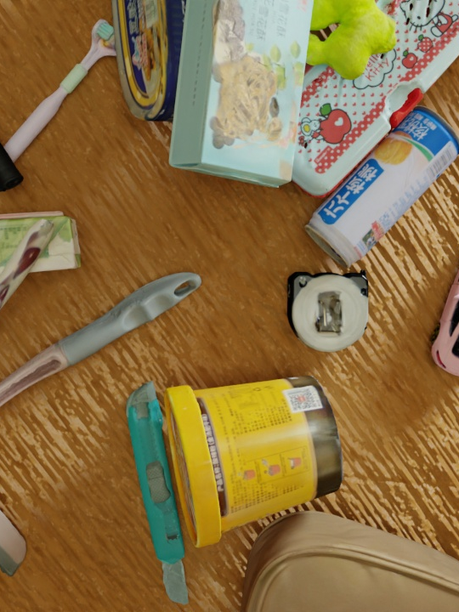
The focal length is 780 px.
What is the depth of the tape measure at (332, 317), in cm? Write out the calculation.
Edge pixels: (286, 311), (368, 311)
Physical size ~ 6.7 cm
Apparent size = 368 - 286 = 82 px
Depth = focal length * physical size / apparent size = 780 * 6.7 / 82 = 63.7 cm
